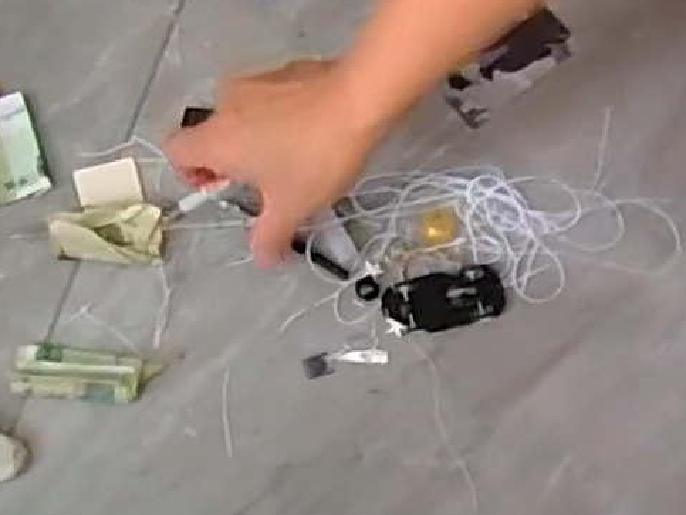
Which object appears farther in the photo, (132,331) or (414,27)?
(132,331)

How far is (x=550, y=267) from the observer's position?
538mm

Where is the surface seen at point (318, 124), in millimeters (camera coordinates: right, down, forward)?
(-11, -60, 432)

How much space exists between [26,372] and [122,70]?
7.52 inches

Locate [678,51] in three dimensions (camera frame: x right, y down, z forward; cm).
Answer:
(19.7, -12.1, 57.3)

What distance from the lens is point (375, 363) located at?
0.52m

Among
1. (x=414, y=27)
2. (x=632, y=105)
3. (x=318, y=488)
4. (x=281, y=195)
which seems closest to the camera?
(x=414, y=27)

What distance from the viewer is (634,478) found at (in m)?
0.51

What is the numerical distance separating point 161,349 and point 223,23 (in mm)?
202

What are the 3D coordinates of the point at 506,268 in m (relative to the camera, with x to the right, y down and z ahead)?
(0.091, 0.006, 0.537)

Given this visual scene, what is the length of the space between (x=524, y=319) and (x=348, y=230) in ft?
0.36

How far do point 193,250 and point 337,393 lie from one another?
113mm

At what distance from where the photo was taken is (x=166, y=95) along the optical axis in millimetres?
570

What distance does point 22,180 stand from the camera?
21.50 inches

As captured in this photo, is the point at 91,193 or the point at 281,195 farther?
the point at 91,193

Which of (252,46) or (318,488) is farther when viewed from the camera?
(252,46)

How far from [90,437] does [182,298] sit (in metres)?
0.09

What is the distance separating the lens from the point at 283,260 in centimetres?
53.6

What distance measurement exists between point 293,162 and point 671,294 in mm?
234

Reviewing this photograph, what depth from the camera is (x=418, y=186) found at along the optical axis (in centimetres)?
55.2

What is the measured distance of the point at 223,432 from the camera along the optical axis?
0.51 m

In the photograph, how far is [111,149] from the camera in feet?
1.83

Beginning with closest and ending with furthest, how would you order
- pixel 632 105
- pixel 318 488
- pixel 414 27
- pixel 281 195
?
pixel 414 27, pixel 281 195, pixel 318 488, pixel 632 105
